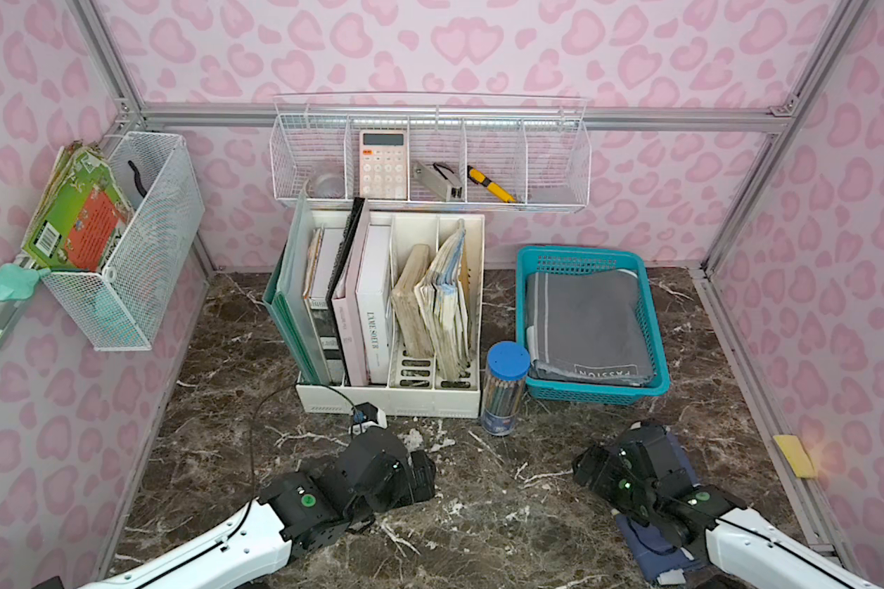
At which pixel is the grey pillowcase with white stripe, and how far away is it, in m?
(582, 325), 1.012 m
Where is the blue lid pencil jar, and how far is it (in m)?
(507, 366), 0.812 m
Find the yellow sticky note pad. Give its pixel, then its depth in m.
(804, 466), 0.955 m
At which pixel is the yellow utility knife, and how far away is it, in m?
(492, 185), 0.999 m
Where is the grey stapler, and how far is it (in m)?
(437, 176), 1.011 m
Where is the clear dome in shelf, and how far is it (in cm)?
(330, 185), 99.9 cm
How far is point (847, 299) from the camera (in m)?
0.884
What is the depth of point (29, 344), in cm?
73.6
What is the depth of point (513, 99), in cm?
96.8
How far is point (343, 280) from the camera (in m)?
0.788
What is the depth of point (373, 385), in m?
1.022
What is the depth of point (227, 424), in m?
0.982
